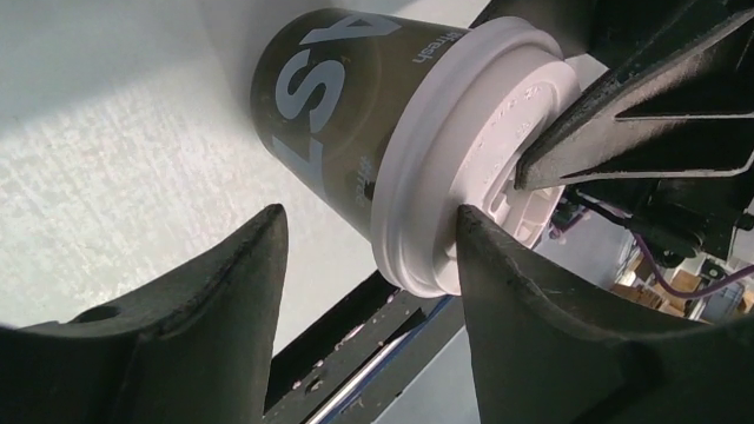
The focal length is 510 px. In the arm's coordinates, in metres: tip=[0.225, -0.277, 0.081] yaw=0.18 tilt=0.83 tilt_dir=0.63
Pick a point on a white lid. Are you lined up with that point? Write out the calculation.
White lid: at (498, 86)
Going straight down, the gripper lands at: (363, 209)
Gap right in the picture ≈ 0.023 m
Gap up in the picture ≈ 0.041 m
Picture right, in the arm's axes = (cos(yaw), sin(yaw)) = (cos(0.18), sin(0.18)) = (0.984, 0.179)
Picture up, in the arm's axes = (-sin(yaw), cos(yaw)) = (-0.179, 0.984)
Move = gap right · picture right + gap up · picture up = 0.023 · (0.984, 0.179) + 0.041 · (-0.179, 0.984) = (0.015, 0.044) m
Goal = tip + move = (0.225, -0.277) + (0.015, 0.044) = (0.240, -0.233) m
Length of the move = √(0.015² + 0.044²) = 0.046 m
Lined up (within 0.02 m)? 0.046 ≥ 0.02, so no
